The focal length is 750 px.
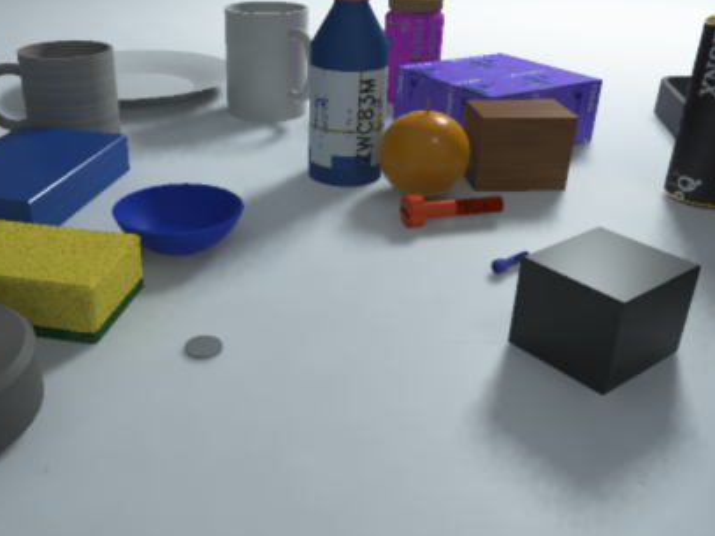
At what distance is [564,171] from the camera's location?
593 mm

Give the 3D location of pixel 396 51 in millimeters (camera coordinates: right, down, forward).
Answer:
(39, -224, 777)

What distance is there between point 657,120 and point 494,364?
1.657ft

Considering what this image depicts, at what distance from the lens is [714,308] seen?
44.7 cm

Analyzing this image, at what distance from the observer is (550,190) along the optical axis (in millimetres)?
599

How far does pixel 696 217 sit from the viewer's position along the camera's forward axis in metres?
0.565

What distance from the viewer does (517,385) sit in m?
0.369

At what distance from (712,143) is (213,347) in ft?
1.279

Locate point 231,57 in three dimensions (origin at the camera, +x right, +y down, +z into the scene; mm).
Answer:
(-124, -207, 721)

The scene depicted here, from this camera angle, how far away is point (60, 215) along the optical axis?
1.640ft

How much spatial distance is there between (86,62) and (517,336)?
1.366 ft

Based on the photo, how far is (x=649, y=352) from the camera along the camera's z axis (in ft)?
1.246

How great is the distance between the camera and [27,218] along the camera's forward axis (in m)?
0.465
